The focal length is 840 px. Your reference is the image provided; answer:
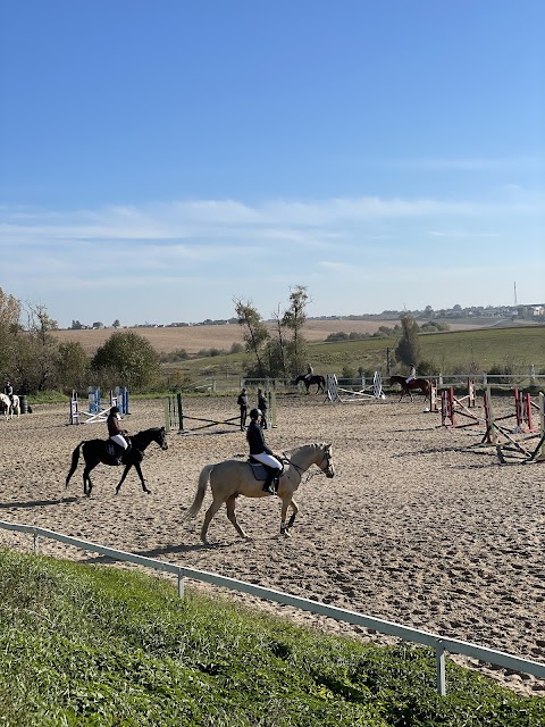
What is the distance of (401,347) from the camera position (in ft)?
203

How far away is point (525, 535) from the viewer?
41.6 ft

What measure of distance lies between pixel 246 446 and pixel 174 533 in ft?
36.3

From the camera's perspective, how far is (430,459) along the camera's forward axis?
21.9m

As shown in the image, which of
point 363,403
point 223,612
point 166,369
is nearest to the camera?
point 223,612

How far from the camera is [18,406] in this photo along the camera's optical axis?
1588 inches

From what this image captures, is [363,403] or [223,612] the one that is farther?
[363,403]

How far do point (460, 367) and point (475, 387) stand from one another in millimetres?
15359

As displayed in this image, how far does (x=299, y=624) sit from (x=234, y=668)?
112 inches

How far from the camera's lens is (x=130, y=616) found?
24.3 ft

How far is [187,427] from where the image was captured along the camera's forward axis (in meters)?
31.7

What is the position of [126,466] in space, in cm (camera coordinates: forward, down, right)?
(1788, 219, -312)

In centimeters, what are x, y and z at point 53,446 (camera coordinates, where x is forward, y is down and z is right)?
(2672, 266, -698)

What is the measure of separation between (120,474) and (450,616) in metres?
13.1

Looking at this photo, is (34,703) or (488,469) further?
(488,469)

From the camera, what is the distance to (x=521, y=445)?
78.1 ft

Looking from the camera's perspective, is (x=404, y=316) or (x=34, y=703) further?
(x=404, y=316)

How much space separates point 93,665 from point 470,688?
9.39 feet

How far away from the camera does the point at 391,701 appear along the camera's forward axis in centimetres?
609

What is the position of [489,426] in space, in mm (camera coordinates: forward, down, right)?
(24172, 1820, 6281)

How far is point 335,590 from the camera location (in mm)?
10180

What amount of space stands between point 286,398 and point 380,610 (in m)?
35.0

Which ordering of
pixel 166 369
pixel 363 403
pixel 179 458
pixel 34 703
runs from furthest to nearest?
pixel 166 369
pixel 363 403
pixel 179 458
pixel 34 703
